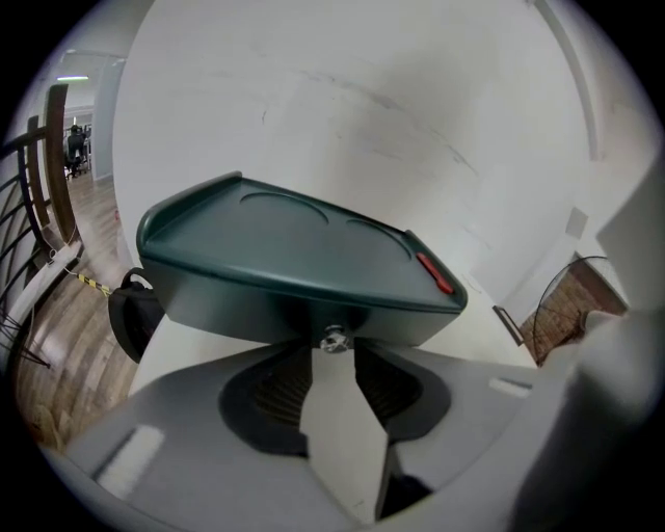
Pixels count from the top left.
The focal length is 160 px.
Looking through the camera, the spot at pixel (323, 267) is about 9.7 centimetres away.
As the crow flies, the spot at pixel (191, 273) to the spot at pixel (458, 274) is 63.6 centimetres.
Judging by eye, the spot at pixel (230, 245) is 7.9 centimetres from the camera.
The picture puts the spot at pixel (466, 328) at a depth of 23.3 centimetres.
